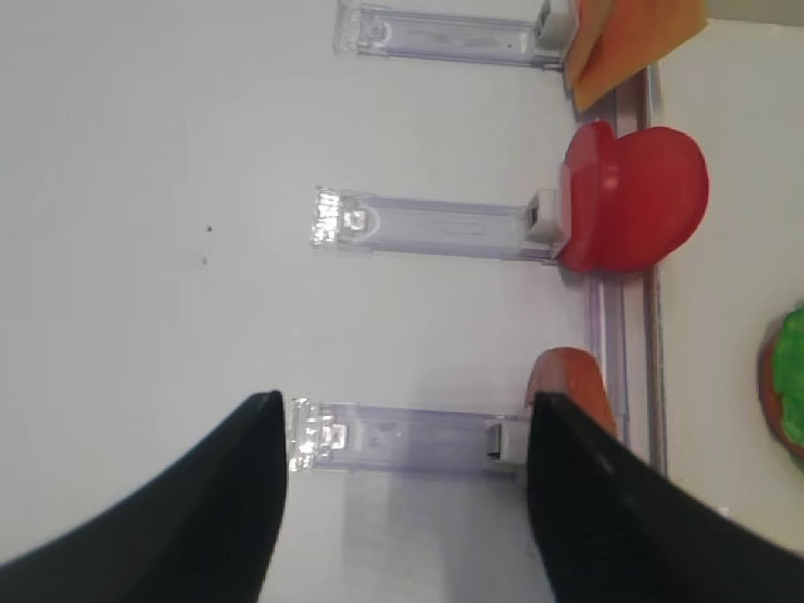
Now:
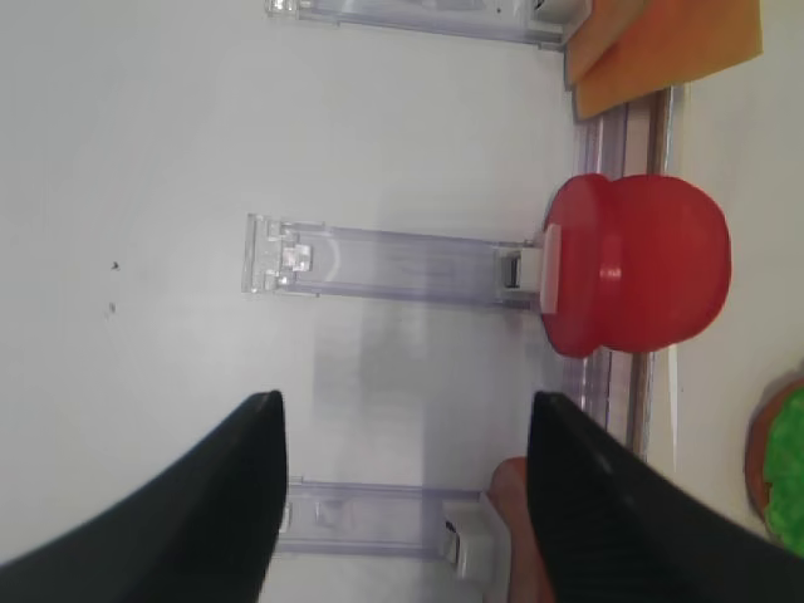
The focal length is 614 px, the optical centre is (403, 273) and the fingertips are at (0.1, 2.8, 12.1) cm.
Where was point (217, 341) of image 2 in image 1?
[288, 287]
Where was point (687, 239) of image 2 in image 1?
[672, 165]
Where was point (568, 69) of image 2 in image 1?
[566, 80]
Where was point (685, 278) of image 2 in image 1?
[672, 195]
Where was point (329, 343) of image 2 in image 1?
[382, 290]
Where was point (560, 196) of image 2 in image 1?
[571, 147]
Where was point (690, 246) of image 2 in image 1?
[675, 170]
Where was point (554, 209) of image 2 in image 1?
[566, 158]
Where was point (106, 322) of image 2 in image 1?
[201, 271]
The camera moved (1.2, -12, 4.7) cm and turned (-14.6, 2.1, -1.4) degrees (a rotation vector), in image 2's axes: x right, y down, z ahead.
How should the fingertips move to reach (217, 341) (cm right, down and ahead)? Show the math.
Match in image 1: (288, 287)
Lens distortion: small
With the camera's turn undone = (288, 287) rotated by (14.6, -2.1, 1.4) degrees = (262, 124)
Shift in y = 124 − 341 = -217 px
Pixels from centre = 124 − 273 = -149 px
Depth = (focal length × move down − pixels from centre × move ahead) ÷ shift = (614 × (-12) − (-149) × 4.7) ÷ (-217) = (-7368 − (-700.3)) ÷ (-217) = -6667.7 ÷ (-217) = 30.7 cm
Right of the camera = (x − centre x) × depth ÷ focal length = (217 − 403) × 30.7 ÷ 614 = -9.3 cm
Down from the camera = (y − centre y) × depth ÷ focal length = (341 − 273) × 30.7 ÷ 614 = 3.4 cm
From the fingertips = (right, down, depth) − fingertips = (-9.3, 3.4, 30.7) − (0.1, 2.8, 12.1) = (-9.4, 0.6, 18.6) cm
Is that point where the fingertips would close? no
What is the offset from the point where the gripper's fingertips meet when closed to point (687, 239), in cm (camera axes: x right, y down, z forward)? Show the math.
Match in image 1: (672, 165)
Lens distortion: small
With the camera's turn undone = (672, 165) rotated by (14.6, -2.1, 1.4) degrees = (671, 3)
Shift in y = 3 − 239 = -236 px
Pixels from centre = 3 − 273 = -270 px
Depth = (focal length × move down − pixels from centre × move ahead) ÷ shift = (614 × (-12) − (-270) × 4.7) ÷ (-236) = (-7368 − (-1269)) ÷ (-236) = -6099 ÷ (-236) = 25.8 cm
Right of the camera = (x − centre x) × depth ÷ focal length = (687 − 403) × 25.8 ÷ 614 = 11.9 cm
Down from the camera = (y − centre y) × depth ÷ focal length = (239 − 273) × 25.8 ÷ 614 = -1.4 cm
From the fingertips = (right, down, depth) − fingertips = (11.9, -1.4, 25.8) − (0.1, 2.8, 12.1) = (11.8, -4.2, 13.7) cm
Is that point where the fingertips would close? no
